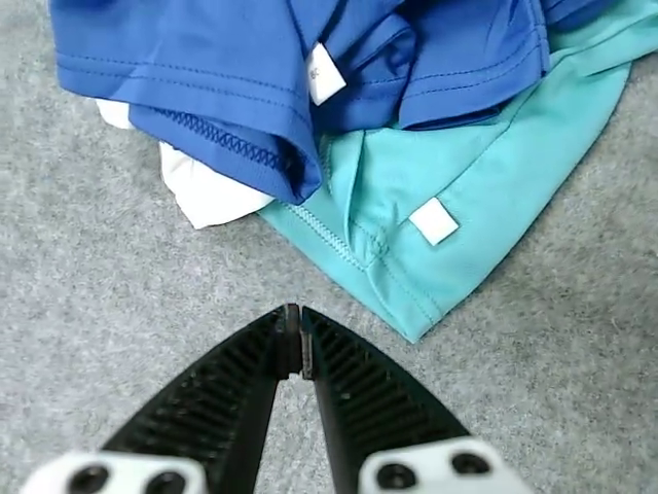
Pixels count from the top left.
Depth of point (488, 33) from the viewer?
Answer: 0.180 m
From where the camera stands, is the blue shirt at (207, 62) or the teal shirt at (463, 175) closer?
Answer: the blue shirt
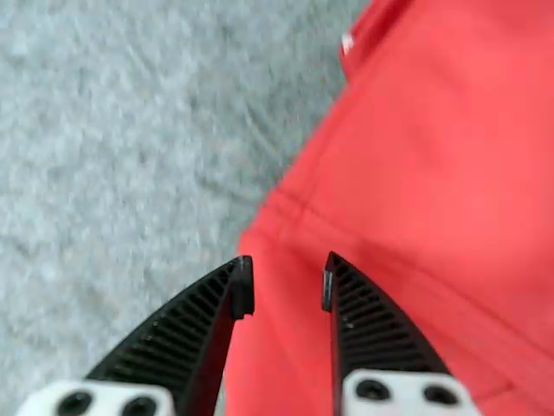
Depth of the red shirt at (433, 156) from the viewer?
Answer: 0.157 m
From where the camera stands, is point (179, 306) or point (107, 350) closer?
Answer: point (179, 306)
